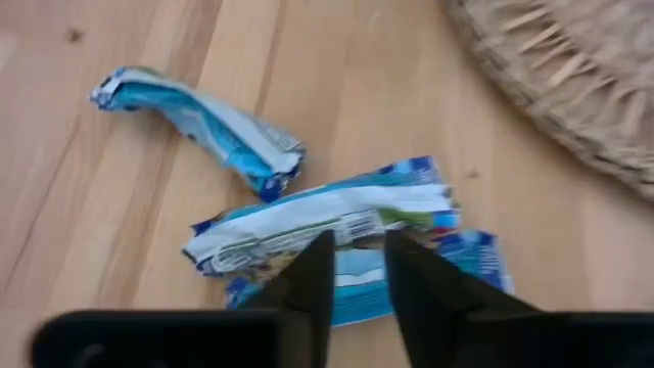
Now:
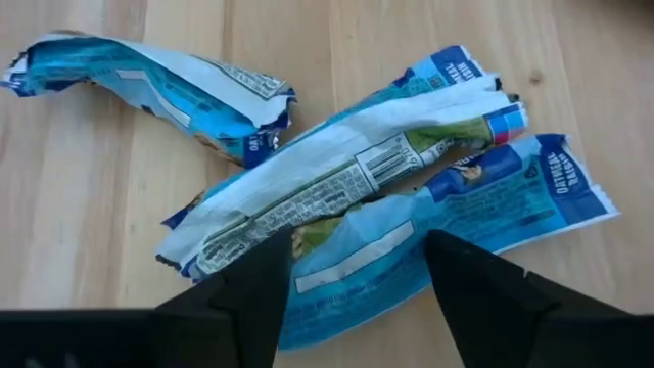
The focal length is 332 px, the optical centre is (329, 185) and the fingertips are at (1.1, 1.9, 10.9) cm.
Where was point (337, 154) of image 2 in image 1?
[329, 212]
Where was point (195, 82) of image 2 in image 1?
[238, 133]
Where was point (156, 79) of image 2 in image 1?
[210, 123]
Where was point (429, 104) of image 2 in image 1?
[398, 195]
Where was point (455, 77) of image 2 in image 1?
[421, 178]
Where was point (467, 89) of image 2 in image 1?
[425, 191]
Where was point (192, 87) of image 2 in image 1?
[235, 135]
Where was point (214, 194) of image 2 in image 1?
[237, 217]
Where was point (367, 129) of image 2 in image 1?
[353, 200]
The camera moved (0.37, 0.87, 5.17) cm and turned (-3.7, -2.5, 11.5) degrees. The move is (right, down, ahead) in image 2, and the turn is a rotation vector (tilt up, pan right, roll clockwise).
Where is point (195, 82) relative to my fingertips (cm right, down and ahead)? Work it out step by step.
In image 1: (238, 133)
Lens distortion: small
Without the rotation = (238, 133) rotated by (3.7, 2.5, -11.5) degrees = (242, 129)
Disparity in x = 242 - 195 = 47 px
Pixels from centre = 242 - 329 = -87 px
Depth = (focal length * move right - pixels from centre * move ahead) / disparity = (332 * 0.37 - (-87) * 5.17) / 47 = (122.84 - (-449.79)) / 47 = 572.63 / 47 = 12.2 cm
Right of the camera = (x - centre x) * depth / focal length = (195 - 329) * 12.2 / 332 = -4.9 cm
Down from the camera = (y - centre y) * depth / focal length = (82 - 185) * 12.2 / 332 = -3.8 cm
Offset = (right, down, depth) - fingertips = (-4.9, -3.8, 12.2) - (1.1, 1.9, 10.9) = (-6.0, -5.7, 1.3) cm
Would the fingertips close on that exact spot? no
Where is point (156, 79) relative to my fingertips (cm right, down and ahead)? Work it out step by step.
In image 1: (210, 123)
Lens distortion: small
Without the rotation = (210, 123) rotated by (3.7, 2.5, -11.5) degrees = (213, 125)
Disparity in x = 213 - 156 = 57 px
Pixels from centre = 213 - 329 = -116 px
Depth = (focal length * move right - pixels from centre * move ahead) / disparity = (332 * 0.37 - (-116) * 5.17) / 57 = (122.84 - (-599.72)) / 57 = 722.56 / 57 = 12.7 cm
Right of the camera = (x - centre x) * depth / focal length = (156 - 329) * 12.7 / 332 = -6.6 cm
Down from the camera = (y - centre y) * depth / focal length = (79 - 185) * 12.7 / 332 = -4.1 cm
Offset = (right, down, depth) - fingertips = (-6.6, -4.1, 12.7) - (1.1, 1.9, 10.9) = (-7.7, -6.0, 1.8) cm
Would the fingertips close on that exact spot? no
